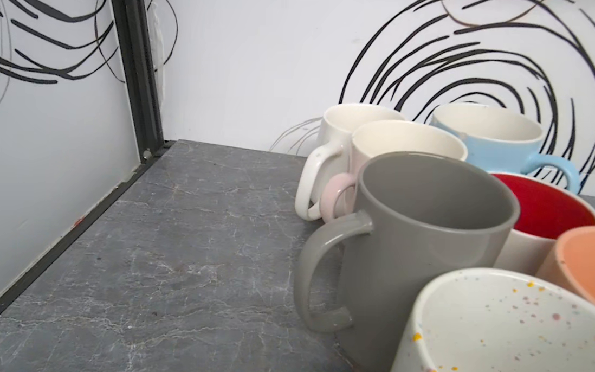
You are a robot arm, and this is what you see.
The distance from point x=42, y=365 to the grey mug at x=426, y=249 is 9.6 inches.
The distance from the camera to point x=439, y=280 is 6.8 inches.
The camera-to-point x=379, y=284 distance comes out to 7.9 inches.
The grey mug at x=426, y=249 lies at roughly 7.1 inches from the camera.
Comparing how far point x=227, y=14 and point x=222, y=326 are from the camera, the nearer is point x=222, y=326.
